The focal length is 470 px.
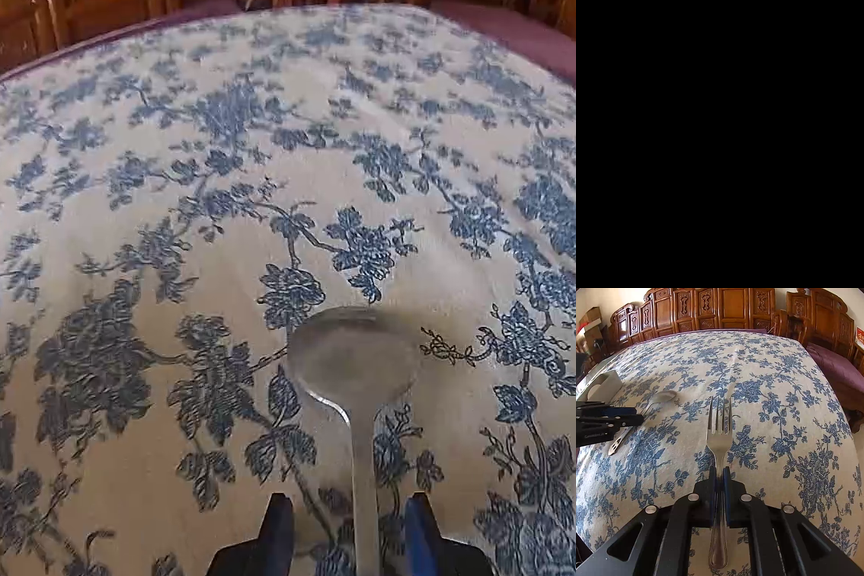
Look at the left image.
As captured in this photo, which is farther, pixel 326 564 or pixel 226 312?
pixel 226 312

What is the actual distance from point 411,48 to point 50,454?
0.435m

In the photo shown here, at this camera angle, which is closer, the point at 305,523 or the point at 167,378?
the point at 305,523

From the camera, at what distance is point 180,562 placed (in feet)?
0.369

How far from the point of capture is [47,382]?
0.157 metres

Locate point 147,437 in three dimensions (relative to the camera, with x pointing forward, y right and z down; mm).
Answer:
(140, -46, 46)

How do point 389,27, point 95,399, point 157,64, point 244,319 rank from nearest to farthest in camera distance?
1. point 95,399
2. point 244,319
3. point 157,64
4. point 389,27

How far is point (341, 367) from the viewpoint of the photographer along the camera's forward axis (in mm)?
148

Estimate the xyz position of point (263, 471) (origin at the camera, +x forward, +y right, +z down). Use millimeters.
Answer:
(131, -8, 54)

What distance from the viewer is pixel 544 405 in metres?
0.141

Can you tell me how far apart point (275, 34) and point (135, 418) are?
413mm

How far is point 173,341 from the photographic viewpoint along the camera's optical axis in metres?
0.166

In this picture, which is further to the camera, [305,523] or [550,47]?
[550,47]

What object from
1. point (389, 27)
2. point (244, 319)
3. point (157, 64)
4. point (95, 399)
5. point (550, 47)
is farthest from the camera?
point (550, 47)

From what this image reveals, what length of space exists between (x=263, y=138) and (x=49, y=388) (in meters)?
0.177

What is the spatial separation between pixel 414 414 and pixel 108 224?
166mm

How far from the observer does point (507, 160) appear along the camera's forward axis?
0.253 meters

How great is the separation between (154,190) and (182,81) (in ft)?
0.531

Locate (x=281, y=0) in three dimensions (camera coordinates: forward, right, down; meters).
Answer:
(0.806, -0.034, -0.578)

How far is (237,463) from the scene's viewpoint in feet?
0.437

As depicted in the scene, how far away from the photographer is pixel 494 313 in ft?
0.558

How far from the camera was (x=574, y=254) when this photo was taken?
0.196 m
